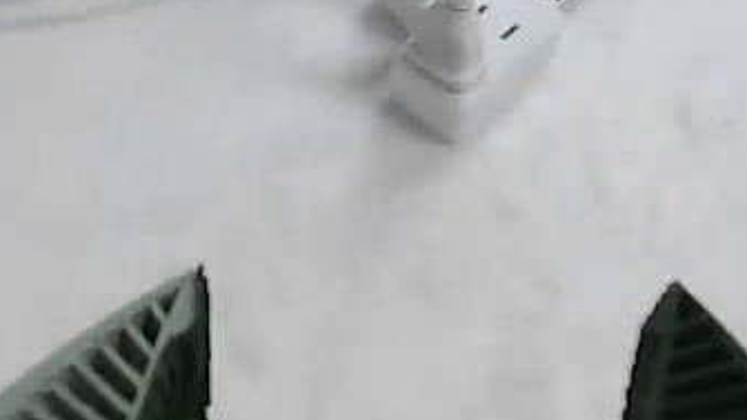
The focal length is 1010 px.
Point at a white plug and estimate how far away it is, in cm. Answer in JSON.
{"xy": [479, 43], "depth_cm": 26.7}
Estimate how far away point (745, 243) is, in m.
0.24
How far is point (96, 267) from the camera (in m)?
0.25
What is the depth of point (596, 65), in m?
0.27
